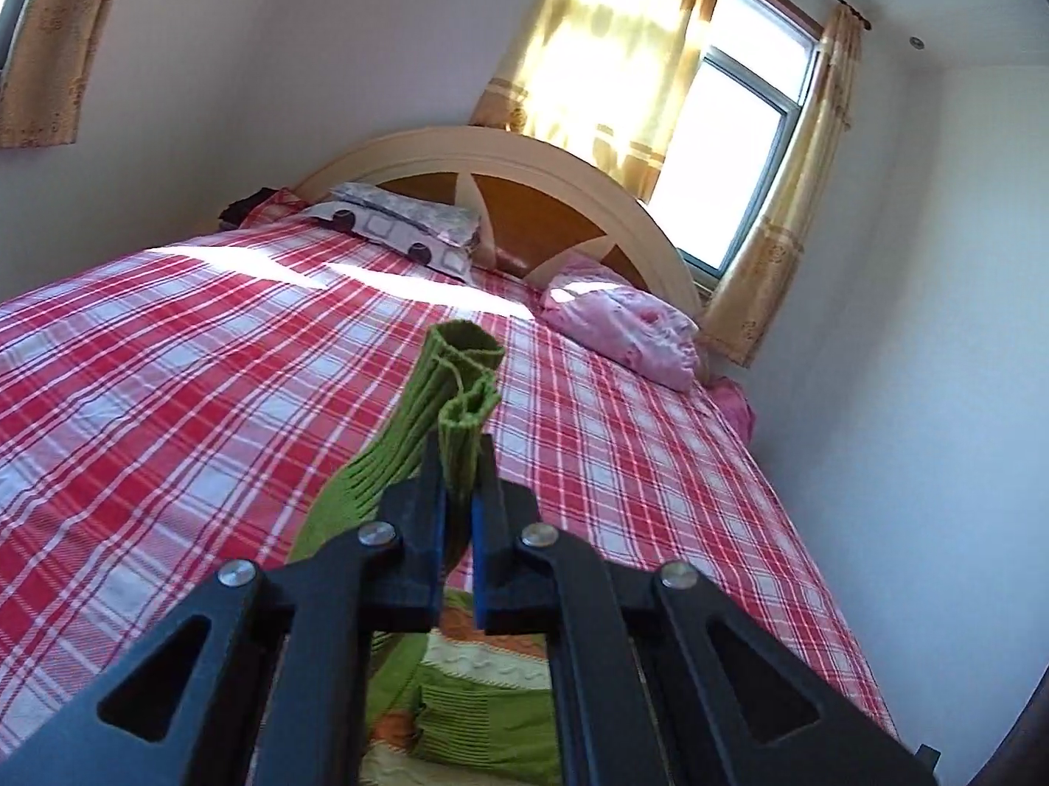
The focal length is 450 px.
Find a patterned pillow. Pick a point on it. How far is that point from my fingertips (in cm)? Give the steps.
Where the fingertips would meet: at (458, 448), depth: about 13.1 cm
Patterned pillow: at (384, 228), depth: about 143.1 cm
Ahead = object depth - fingertip depth = 143.1 - 13.1 = 130.0 cm
Right of the fingertips: about -24.3 cm
Down from the fingertips: about -36.7 cm
Total distance = sqrt(ahead^2 + right^2 + down^2) = sqrt(130.0^2 + (-24.3)^2 + (-36.7)^2) = 137.2 cm
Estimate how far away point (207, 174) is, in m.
1.79
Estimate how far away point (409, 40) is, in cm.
158.4
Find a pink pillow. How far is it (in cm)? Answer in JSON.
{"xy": [589, 302], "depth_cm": 142.3}
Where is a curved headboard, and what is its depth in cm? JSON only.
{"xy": [544, 205], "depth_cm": 167.3}
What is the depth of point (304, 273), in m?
0.98
